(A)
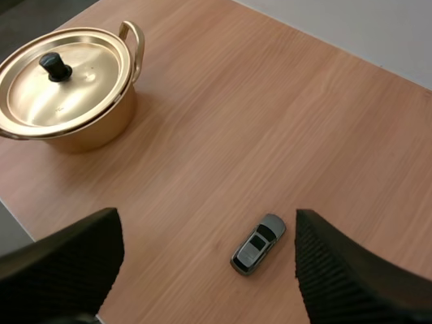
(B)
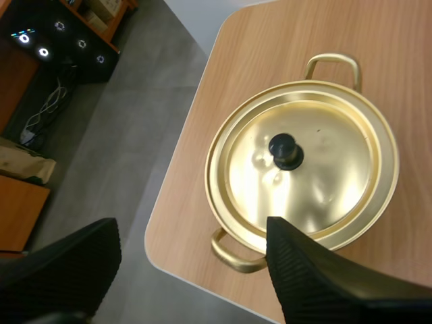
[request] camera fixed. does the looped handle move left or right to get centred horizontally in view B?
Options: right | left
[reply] left
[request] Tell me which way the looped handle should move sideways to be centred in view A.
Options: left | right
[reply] right
